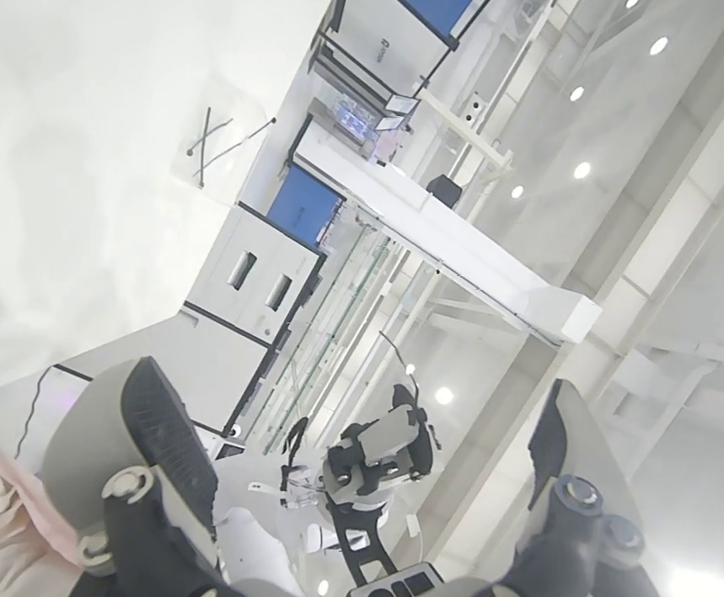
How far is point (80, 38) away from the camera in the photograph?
19.0 cm

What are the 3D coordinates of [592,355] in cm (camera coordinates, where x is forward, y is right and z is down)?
(355.2, 216.1, 54.0)

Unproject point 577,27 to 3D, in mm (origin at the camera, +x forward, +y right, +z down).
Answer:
(4958, 2503, -3119)

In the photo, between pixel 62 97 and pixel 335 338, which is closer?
pixel 62 97

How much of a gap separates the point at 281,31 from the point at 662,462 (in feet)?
12.00

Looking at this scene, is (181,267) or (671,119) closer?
(181,267)

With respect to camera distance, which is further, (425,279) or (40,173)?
(425,279)

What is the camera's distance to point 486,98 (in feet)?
15.83

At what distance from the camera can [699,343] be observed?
3087 mm

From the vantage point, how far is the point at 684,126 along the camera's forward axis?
12.285 feet

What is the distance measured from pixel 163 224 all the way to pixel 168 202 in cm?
2.7

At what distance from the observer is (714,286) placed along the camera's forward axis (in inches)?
128.15

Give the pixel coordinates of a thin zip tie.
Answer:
[392, 346]

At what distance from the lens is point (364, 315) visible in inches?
202.78

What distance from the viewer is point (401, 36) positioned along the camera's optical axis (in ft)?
11.85

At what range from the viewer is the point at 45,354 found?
29.3 cm

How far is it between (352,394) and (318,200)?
2.49 meters

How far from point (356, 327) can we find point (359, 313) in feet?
0.61
